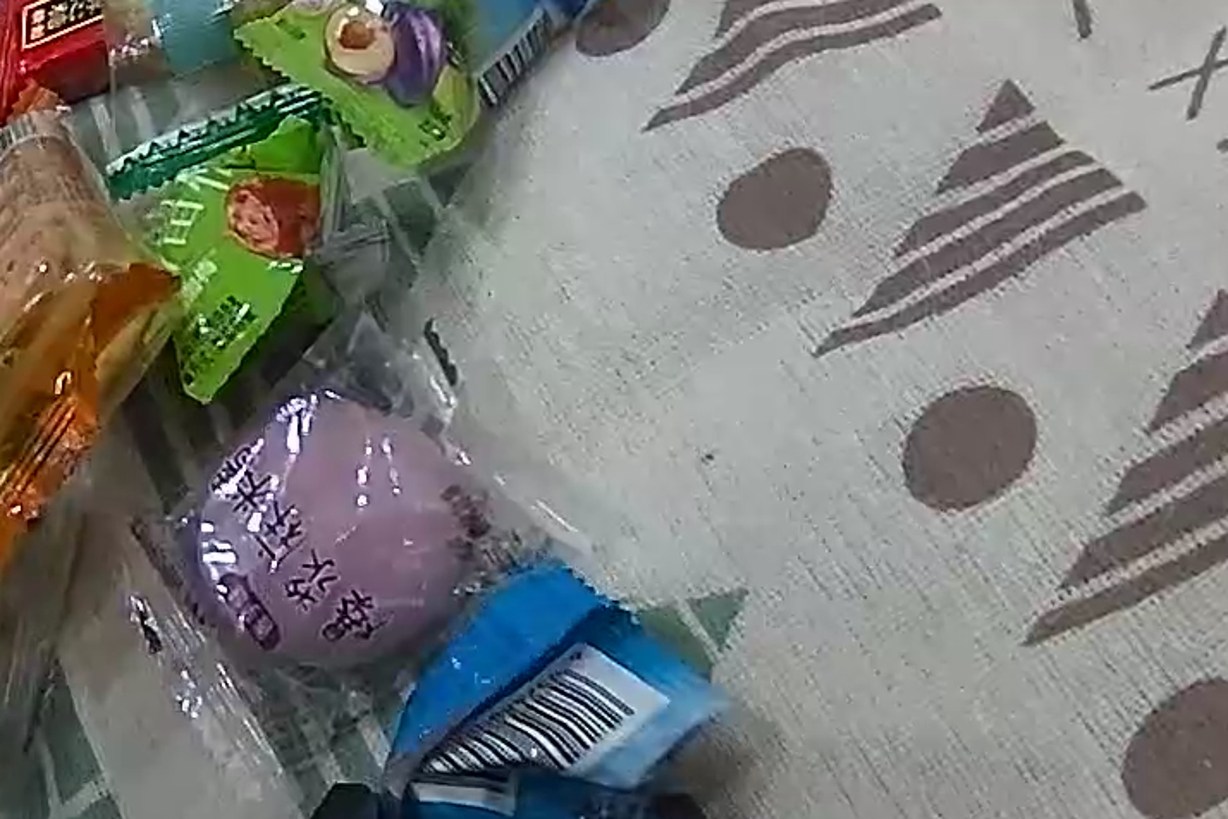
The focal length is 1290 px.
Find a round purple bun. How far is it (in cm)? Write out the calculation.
Position in the image: (331, 537)
Opposite edges: (226, 651), (436, 442)
Span in the image = sqrt((436 - 226)**2 + (651 - 442)**2) = 296 px
True span ~ 4.1 cm
Distance from the camera = focal length * true span / span in the image = 1290 * 4.1 / 296 = 17.9 cm
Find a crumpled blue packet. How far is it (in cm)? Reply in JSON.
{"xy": [563, 733], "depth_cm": 12.8}
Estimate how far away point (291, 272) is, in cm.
17.5
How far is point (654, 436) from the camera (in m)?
0.168
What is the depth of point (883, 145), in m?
0.166
